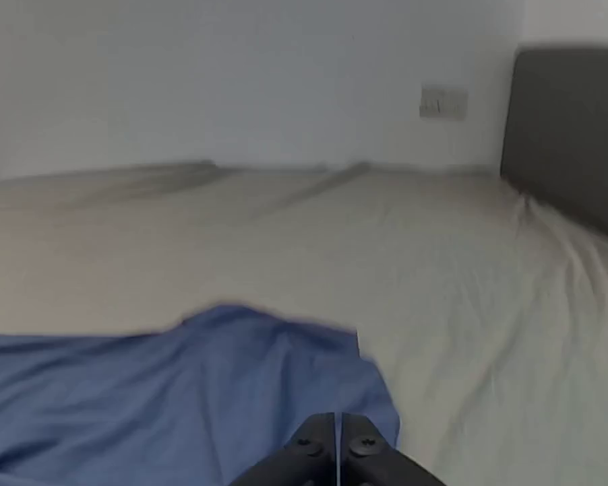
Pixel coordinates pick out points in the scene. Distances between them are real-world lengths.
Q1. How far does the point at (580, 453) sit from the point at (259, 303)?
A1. 44.2 centimetres.

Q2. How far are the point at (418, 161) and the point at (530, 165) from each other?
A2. 40.0 centimetres.

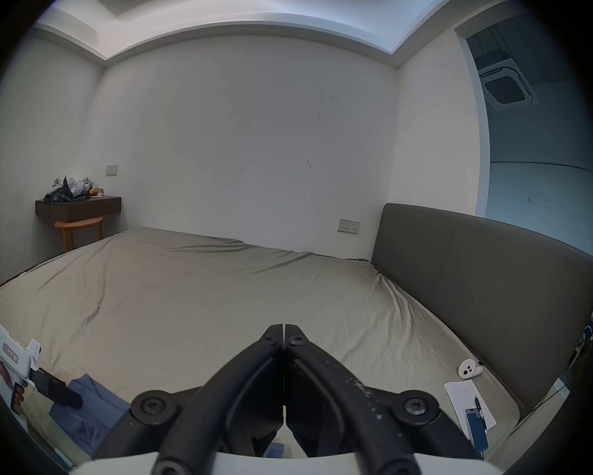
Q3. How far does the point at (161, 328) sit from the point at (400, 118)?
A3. 196.8 centimetres.

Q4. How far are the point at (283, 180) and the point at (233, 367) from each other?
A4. 135.4 centimetres.

